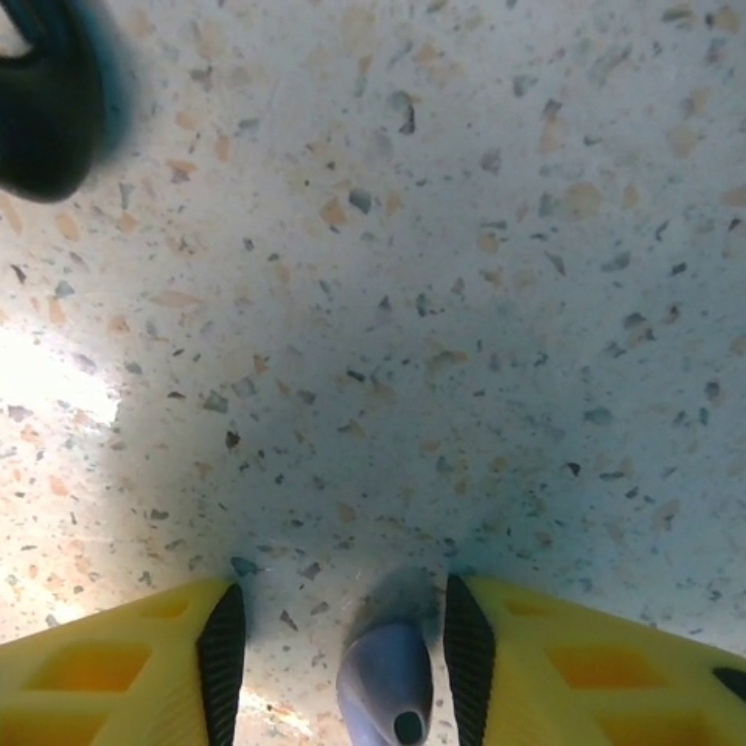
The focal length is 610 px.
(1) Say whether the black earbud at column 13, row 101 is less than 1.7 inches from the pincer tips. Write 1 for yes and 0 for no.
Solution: 0
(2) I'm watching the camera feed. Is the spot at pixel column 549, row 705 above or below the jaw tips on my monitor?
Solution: Below.
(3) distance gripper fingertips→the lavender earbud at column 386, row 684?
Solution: 13 millimetres.
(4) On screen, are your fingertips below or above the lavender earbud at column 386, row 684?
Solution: Above.
